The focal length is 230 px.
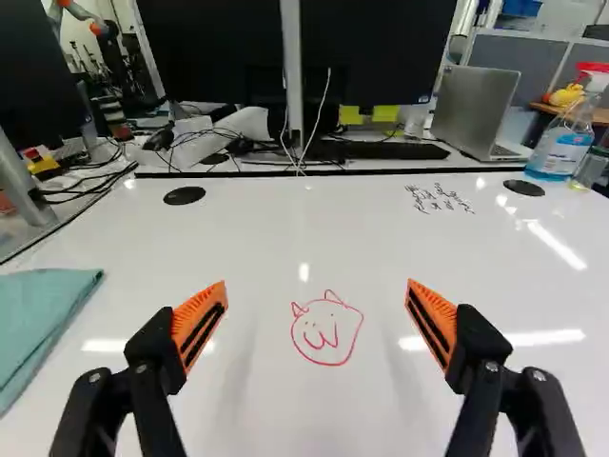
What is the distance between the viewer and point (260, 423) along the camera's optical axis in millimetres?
198

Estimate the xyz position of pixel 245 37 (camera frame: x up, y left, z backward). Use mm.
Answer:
(436, 150, -490)

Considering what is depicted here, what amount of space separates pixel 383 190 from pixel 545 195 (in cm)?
38.9

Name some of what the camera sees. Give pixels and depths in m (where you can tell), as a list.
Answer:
- red cat-face drawing (327, 329): 0.270 m
- towel (43, 314)
- laptop (476, 109): 0.663 m

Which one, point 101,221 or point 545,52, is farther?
point 545,52

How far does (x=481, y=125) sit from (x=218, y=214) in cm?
76.1

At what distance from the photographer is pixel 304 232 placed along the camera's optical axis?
1.374 ft

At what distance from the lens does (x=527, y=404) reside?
0.314 ft

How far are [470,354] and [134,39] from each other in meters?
6.51

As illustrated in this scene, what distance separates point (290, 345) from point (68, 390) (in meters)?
0.22

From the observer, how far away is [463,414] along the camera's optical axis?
0.282 feet

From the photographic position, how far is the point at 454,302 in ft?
0.98

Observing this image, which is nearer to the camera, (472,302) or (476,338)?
(476,338)

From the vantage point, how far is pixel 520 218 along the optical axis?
1.506ft

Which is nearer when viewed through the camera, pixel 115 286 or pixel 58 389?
pixel 58 389

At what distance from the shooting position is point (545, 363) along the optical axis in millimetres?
237

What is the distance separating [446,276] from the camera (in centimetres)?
33.6

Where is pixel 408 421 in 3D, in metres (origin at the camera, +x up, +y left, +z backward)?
(-0.165, -0.085, -0.200)
